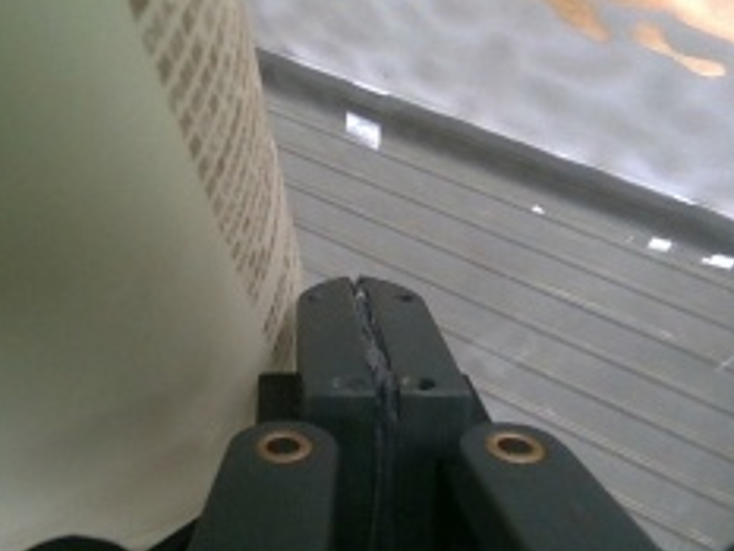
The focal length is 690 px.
1. Report the depth value at the spot at (x=524, y=262). (in meters)
0.179 m
2. Report the depth value at the spot at (x=354, y=45). (in meters)
0.193 m
3. Report the depth value at the spot at (x=515, y=215). (in meters)
0.185 m
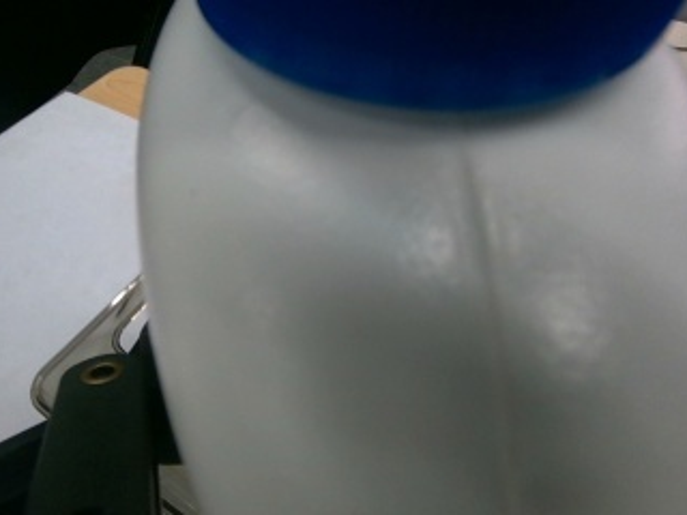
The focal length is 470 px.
4. Report the depth value at the spot at (x=9, y=333). (in meters)
0.261 m
5. Report the depth value at the spot at (x=93, y=303). (in meters)
0.276 m
6. Report the depth value at the spot at (x=95, y=447). (in meters)
0.056 m
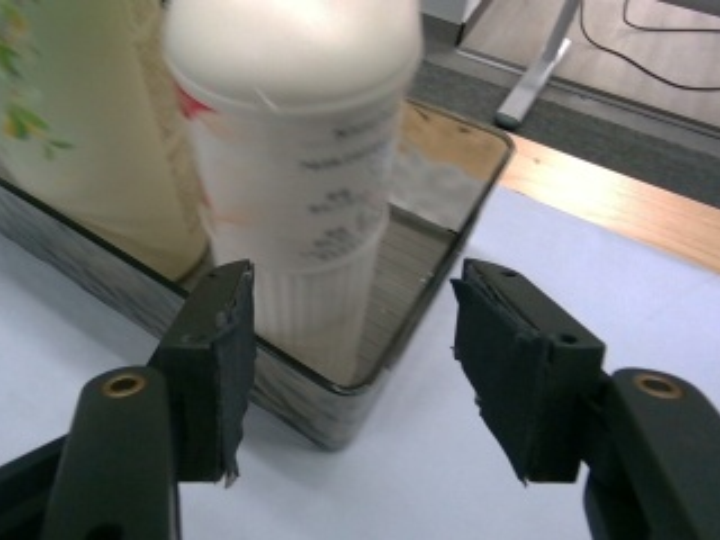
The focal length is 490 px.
7. Report the depth value at the cream floral bottle near (x=82, y=111). (in meters)
0.158 m
8. Report the depth value at the spot at (x=577, y=93). (in meters)
1.484 m
9. Report the depth value at the spot at (x=12, y=131). (in meters)
0.160 m
